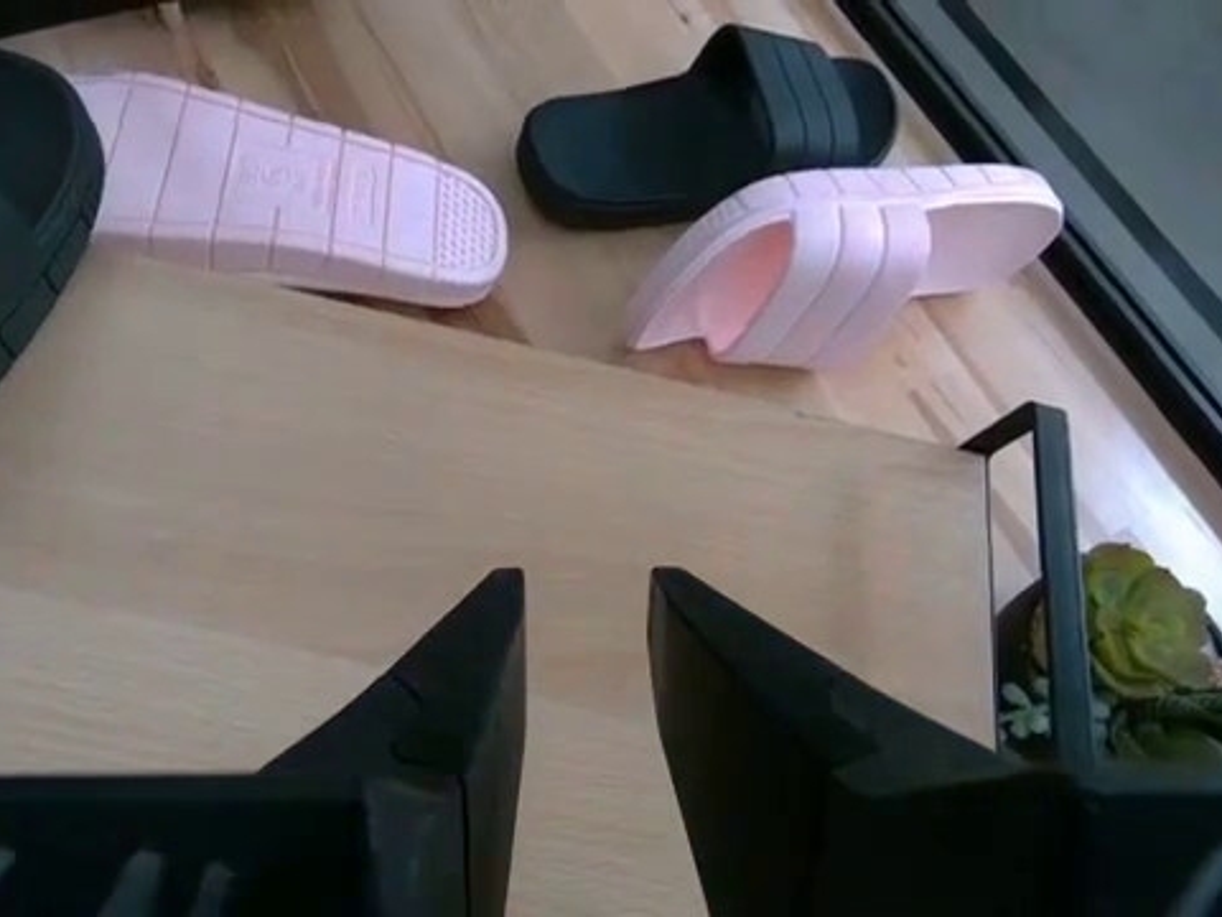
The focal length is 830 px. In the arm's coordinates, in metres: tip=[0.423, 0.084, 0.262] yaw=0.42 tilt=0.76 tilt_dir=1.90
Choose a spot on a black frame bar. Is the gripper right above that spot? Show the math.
Black frame bar: at (1039, 421)
Spot straight below the gripper: (517, 706)
Offset right in the image ≈ 0.152 m
Offset up in the image ≈ 0.078 m
Image right, in the arm's axes = (cos(yaw), sin(yaw)) = (cos(0.42), sin(0.42)) = (0.913, 0.408)
Image up, in the arm's axes = (-sin(yaw), cos(yaw)) = (-0.408, 0.913)
Move = offset right × image right + offset up × image up = 0.152 × (0.913, 0.408) + 0.078 × (-0.408, 0.913) = (0.107, 0.133) m
Goal = tip + move = (0.423, 0.084) + (0.107, 0.133) = (0.530, 0.217) m
Distance to move = √(0.107² + 0.133²) = 0.171 m
Lined up (within 0.02 m)? 0.171 ≥ 0.02, so no
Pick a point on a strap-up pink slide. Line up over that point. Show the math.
Strap-up pink slide: at (785, 281)
Spot straight below the gripper: (517, 706)
Offset right in the image ≈ 0.130 m
Offset up in the image ≈ 0.196 m
Image right, in the arm's axes = (cos(yaw), sin(yaw)) = (cos(0.42), sin(0.42)) = (0.913, 0.408)
Image up, in the arm's axes = (-sin(yaw), cos(yaw)) = (-0.408, 0.913)
Move = offset right × image right + offset up × image up = 0.130 × (0.913, 0.408) + 0.196 × (-0.408, 0.913) = (0.039, 0.232) m
Goal = tip + move = (0.423, 0.084) + (0.039, 0.232) = (0.462, 0.316) m
Distance to move = √(0.039² + 0.232²) = 0.235 m
Already lined up (within 0.02 m)? 0.235 ≥ 0.02, so no
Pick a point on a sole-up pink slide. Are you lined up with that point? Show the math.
Sole-up pink slide: at (245, 189)
Spot straight below the gripper: (517, 706)
Offset right in the image ≈ -0.119 m
Offset up in the image ≈ 0.237 m
Image right, in the arm's axes = (cos(yaw), sin(yaw)) = (cos(0.42), sin(0.42)) = (0.913, 0.408)
Image up, in the arm's axes = (-sin(yaw), cos(yaw)) = (-0.408, 0.913)
Move = offset right × image right + offset up × image up = -0.119 × (0.913, 0.408) + 0.237 × (-0.408, 0.913) = (-0.205, 0.168) m
Goal = tip + move = (0.423, 0.084) + (-0.205, 0.168) = (0.218, 0.252) m
Distance to move = √((-0.205)² + 0.168²) = 0.265 m
Lined up (within 0.02 m)? 0.265 ≥ 0.02, so no
